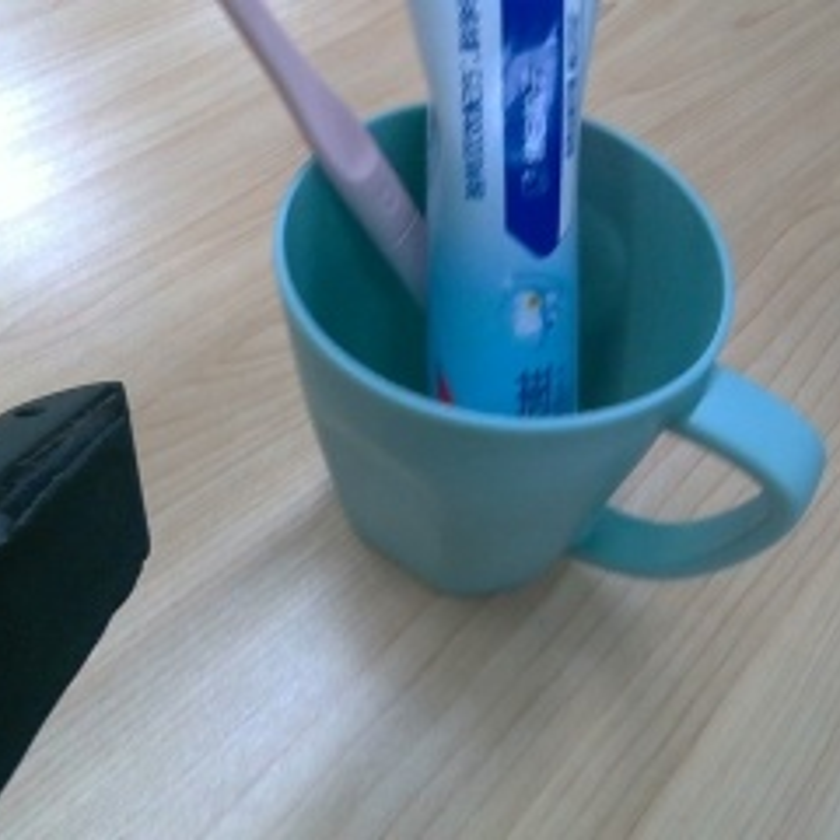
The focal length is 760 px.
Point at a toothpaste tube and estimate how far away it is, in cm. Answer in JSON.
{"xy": [509, 47], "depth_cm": 12.5}
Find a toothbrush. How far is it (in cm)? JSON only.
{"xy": [348, 152], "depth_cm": 14.9}
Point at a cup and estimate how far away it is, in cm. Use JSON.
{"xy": [470, 491], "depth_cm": 14.4}
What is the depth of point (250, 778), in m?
0.182
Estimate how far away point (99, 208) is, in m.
0.276
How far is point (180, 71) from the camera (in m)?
0.322
